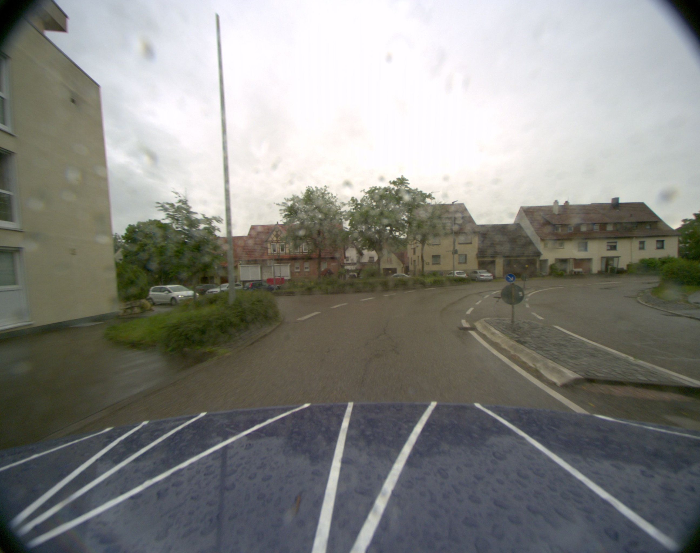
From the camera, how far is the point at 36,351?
297 inches

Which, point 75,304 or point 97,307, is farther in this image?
point 97,307

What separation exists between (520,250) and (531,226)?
16.4 feet

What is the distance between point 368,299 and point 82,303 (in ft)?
42.0

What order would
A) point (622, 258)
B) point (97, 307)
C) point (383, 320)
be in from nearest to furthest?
point (383, 320)
point (97, 307)
point (622, 258)

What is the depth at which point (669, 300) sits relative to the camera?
486 inches

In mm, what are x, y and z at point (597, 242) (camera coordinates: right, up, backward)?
(34574, 5234, -34549)

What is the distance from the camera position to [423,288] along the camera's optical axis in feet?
71.8

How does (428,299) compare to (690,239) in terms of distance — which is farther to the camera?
(690,239)

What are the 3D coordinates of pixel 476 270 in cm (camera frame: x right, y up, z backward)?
(1822, 133, -3577)

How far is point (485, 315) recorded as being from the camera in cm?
981

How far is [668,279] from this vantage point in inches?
671

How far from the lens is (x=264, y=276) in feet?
124

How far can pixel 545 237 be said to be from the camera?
34.7 m

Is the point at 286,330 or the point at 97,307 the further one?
the point at 97,307

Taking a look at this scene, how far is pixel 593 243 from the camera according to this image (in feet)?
114

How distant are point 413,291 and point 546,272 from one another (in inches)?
1124

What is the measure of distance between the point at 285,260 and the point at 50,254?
29.3 metres

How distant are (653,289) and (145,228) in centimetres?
5770

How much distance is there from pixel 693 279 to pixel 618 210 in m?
29.8

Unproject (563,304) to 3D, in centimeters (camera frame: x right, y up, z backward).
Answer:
(1091, -132, -1264)

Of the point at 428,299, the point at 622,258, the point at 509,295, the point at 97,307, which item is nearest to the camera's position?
the point at 509,295

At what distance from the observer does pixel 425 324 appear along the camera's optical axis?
8.10m
